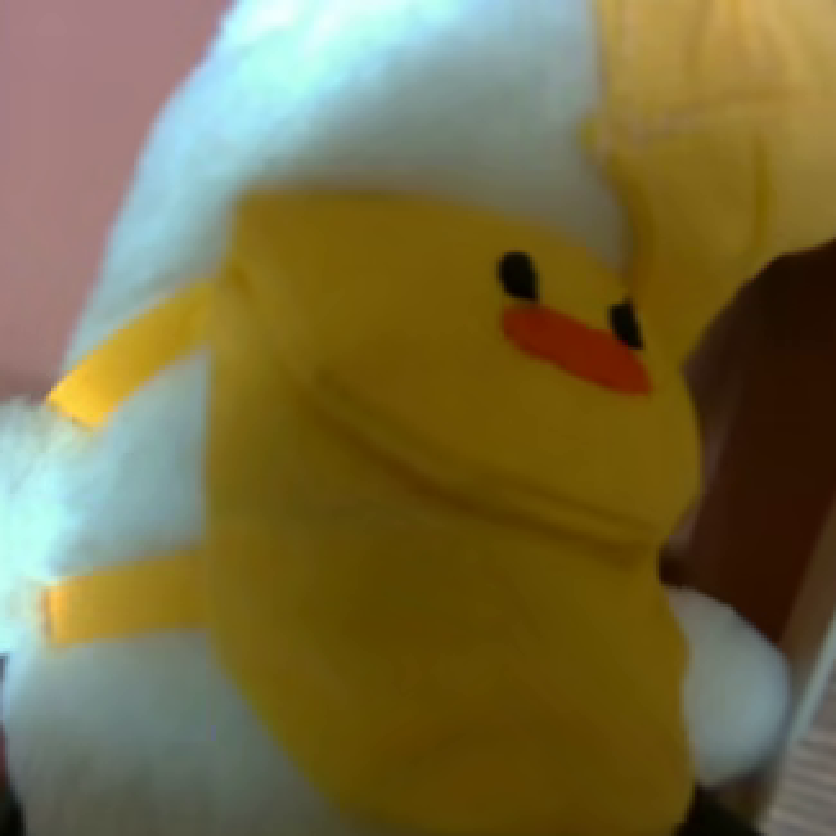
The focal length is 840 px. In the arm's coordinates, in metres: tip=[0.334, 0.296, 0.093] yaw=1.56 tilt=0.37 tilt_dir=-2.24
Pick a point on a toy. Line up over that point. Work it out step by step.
Toy: at (376, 706)
Where the gripper would land: (464, 529)
Error right in the image ~ 0.013 m, ignoring height (the point only appears left of the landing spot because of the viewpoint)
Error up in the image ~ 0.024 m, ignoring height (the point only appears below the landing spot because of the viewpoint)
Image right, in the arm's axes = (cos(yaw), sin(yaw)) = (cos(1.56), sin(1.56)) = (0.011, 1.000)
Image up, in the arm's axes = (-sin(yaw), cos(yaw)) = (-1.000, 0.011)
Move = error right * image right + error up * image up = 0.013 * (0.011, 1.000) + 0.024 * (-1.000, 0.011) = (-0.024, 0.013) m
Goal = tip + move = (0.334, 0.296) + (-0.024, 0.013) = (0.310, 0.309) m
Distance to move = sqrt((-0.024)**2 + 0.013**2) = 0.027 m
Lined up to begin with (within 0.02 m)? 0.027 >= 0.02, so no
